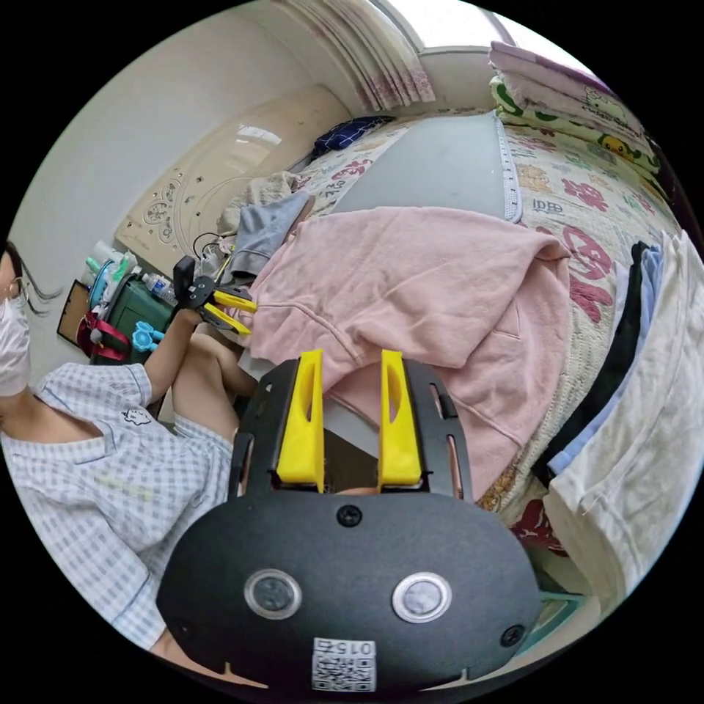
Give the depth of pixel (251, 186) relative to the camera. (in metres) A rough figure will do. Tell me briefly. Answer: Judging by eye, pixel (251, 186) is 1.19 meters from the camera.
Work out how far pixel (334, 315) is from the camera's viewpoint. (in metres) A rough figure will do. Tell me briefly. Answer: In camera coordinates, pixel (334, 315) has a depth of 0.51 meters.
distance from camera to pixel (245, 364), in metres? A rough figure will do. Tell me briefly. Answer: Pixel (245, 364) appears at a camera distance of 0.64 meters.
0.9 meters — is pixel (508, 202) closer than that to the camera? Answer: yes
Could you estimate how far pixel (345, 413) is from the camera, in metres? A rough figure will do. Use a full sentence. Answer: From where the picture was taken, pixel (345, 413) is about 0.42 meters away.
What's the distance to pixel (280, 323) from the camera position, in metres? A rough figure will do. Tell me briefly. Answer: The depth of pixel (280, 323) is 0.58 meters.
